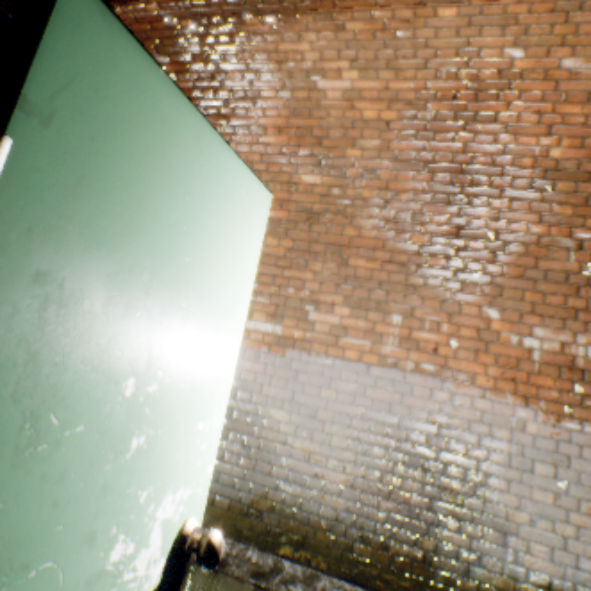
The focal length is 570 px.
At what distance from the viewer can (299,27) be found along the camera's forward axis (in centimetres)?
442

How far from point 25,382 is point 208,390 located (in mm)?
699

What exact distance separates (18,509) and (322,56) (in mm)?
4386

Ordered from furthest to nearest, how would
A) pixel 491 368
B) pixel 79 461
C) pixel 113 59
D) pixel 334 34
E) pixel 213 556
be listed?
pixel 491 368, pixel 334 34, pixel 213 556, pixel 79 461, pixel 113 59

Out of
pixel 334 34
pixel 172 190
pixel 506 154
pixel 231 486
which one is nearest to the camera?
pixel 172 190

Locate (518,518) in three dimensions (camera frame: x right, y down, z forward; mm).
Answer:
(1642, 1608, 4867)

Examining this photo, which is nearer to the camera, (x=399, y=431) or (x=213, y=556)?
(x=213, y=556)

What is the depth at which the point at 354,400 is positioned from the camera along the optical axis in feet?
17.5

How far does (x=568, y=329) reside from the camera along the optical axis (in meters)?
4.93

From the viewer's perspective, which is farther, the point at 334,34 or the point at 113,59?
the point at 334,34

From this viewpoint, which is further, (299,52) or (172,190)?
(299,52)

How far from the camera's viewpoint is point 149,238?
120 cm

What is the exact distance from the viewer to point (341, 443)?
5.31 m

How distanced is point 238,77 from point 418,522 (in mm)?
4024

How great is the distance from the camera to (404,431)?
5.19m

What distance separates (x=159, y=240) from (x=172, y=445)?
52 centimetres

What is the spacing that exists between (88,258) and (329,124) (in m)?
4.37

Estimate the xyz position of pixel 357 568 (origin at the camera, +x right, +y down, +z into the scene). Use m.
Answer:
(0.46, 2.10, 5.11)

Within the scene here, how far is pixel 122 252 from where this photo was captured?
1.12m

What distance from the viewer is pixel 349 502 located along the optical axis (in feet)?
17.1

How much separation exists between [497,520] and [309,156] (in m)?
3.29

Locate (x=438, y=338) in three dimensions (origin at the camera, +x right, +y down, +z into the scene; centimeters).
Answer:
(121, 32, 521)

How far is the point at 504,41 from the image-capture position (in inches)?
162
